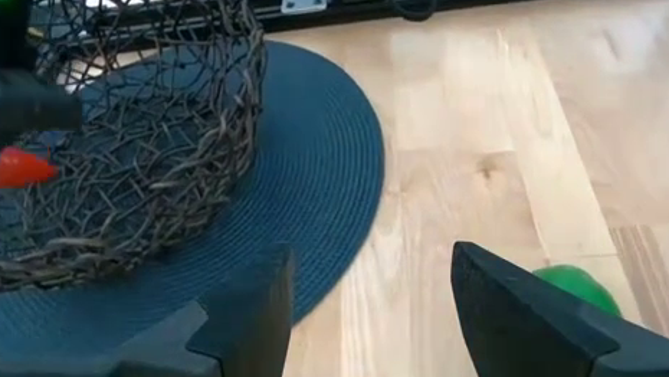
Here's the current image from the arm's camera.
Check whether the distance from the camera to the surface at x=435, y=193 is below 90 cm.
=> yes
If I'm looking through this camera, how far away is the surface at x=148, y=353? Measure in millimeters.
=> around 59 mm
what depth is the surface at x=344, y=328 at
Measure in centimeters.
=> around 30.7 cm
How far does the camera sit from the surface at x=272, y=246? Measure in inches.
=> around 13.8 in
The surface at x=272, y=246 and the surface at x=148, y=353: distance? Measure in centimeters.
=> around 29.3 cm
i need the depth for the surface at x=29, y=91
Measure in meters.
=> around 0.238 m
